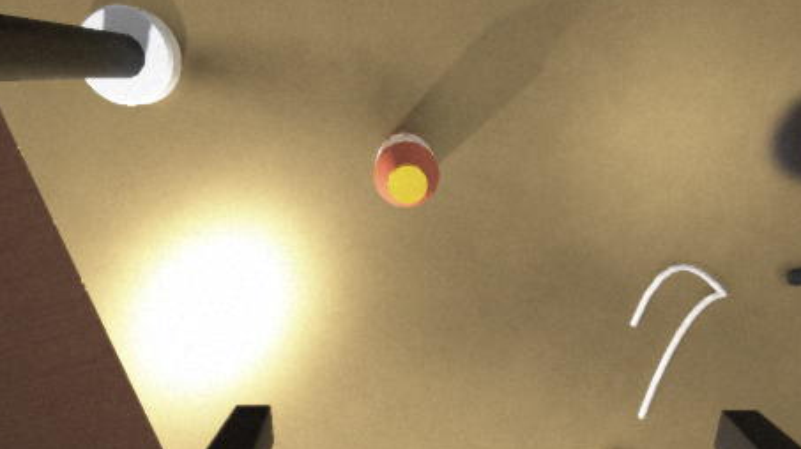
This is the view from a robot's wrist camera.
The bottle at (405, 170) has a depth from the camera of 33.6 centimeters.
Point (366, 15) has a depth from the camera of 42.0 centimeters.
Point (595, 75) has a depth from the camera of 43.4 centimeters.
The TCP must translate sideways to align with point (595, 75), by 17.1 centimeters right.
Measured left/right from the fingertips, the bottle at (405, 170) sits 1.6 centimeters left.
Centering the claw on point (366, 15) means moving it 5.2 centimeters left and 12.1 centimeters up.
